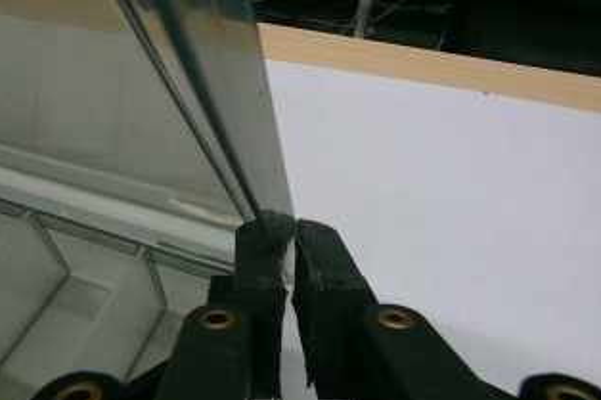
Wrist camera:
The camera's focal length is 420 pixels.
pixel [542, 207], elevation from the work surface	0.0 cm.
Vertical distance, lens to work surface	15.6 cm.
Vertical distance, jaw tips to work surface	6.4 cm.
